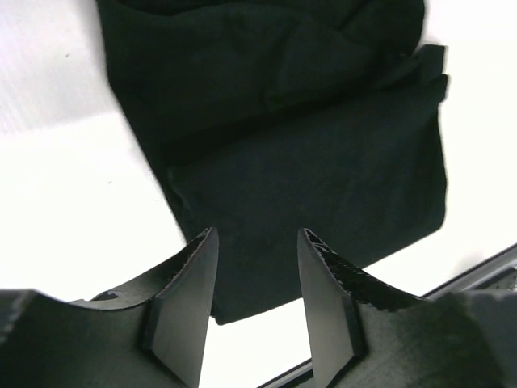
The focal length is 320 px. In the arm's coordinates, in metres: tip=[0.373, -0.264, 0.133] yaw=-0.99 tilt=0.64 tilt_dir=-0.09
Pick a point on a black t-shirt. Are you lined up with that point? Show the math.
Black t-shirt: at (307, 145)
Spot straight below the gripper: (199, 172)
Gap right in the picture: about 0.088 m
Gap up in the picture: about 0.013 m
Picture right, in the arm's axes = (cos(yaw), sin(yaw)) = (cos(-0.99), sin(-0.99)) = (0.549, -0.836)
Picture up, in the arm's axes = (-sin(yaw), cos(yaw)) = (0.836, 0.549)
Move = gap right * picture right + gap up * picture up = 0.088 * (0.549, -0.836) + 0.013 * (0.836, 0.549) = (0.059, -0.066) m
Goal = tip + move = (0.373, -0.264) + (0.059, -0.066) = (0.432, -0.330) m
Distance to move = sqrt(0.059^2 + (-0.066)^2) = 0.089 m
Lined up (within 0.02 m)? 0.089 >= 0.02, so no
